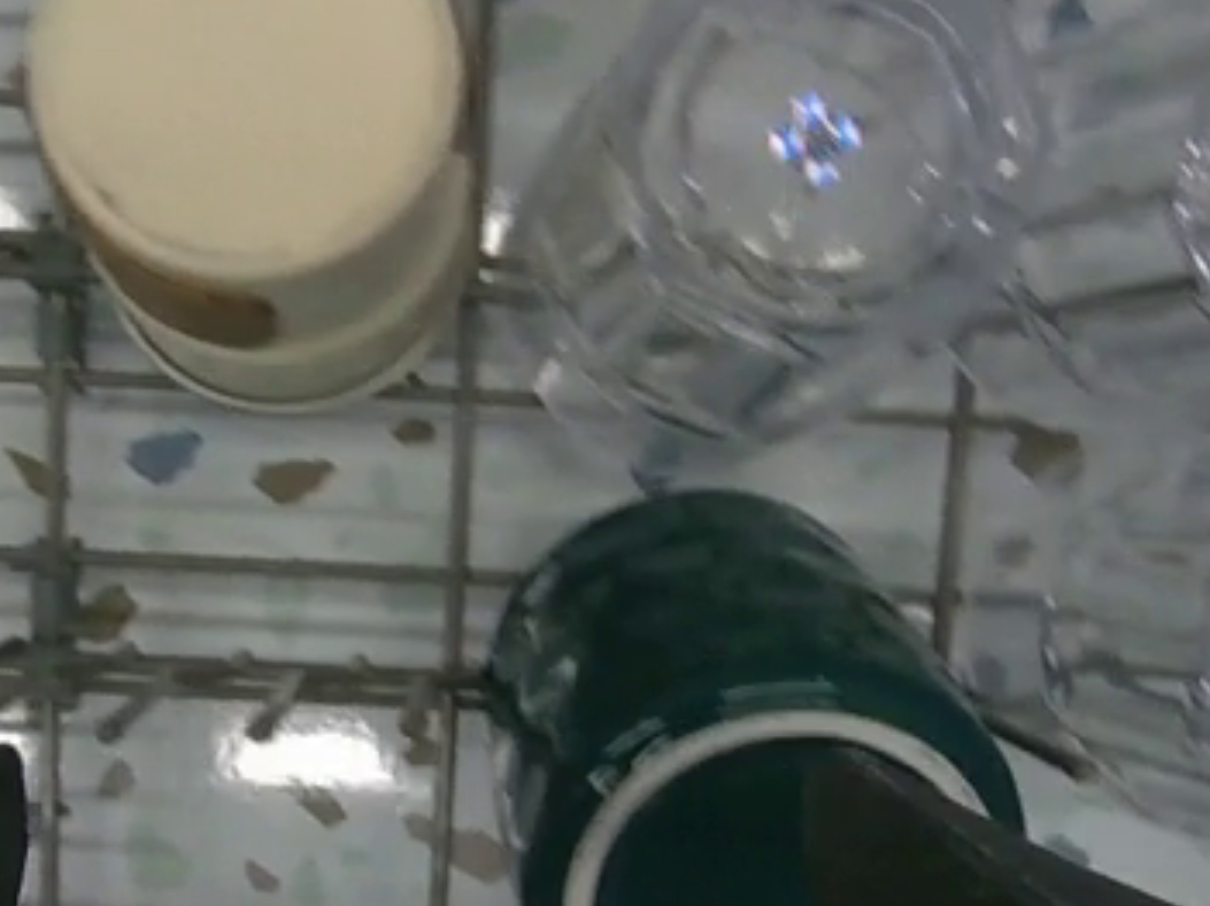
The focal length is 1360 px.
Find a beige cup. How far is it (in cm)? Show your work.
Position in the image: (246, 67)
Edge pixels: (42, 147), (458, 120)
Size in the image = sqrt((458 - 42)^2 + (147 - 120)^2) = 417 px
Actual size: about 6.2 cm
Depth = focal length * actual size / size in the image = 1360 * 6.2 / 417 = 20.2 cm
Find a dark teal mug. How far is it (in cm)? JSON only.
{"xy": [698, 642], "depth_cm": 21.4}
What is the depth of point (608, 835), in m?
0.21
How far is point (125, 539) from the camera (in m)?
0.33
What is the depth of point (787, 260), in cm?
20.3
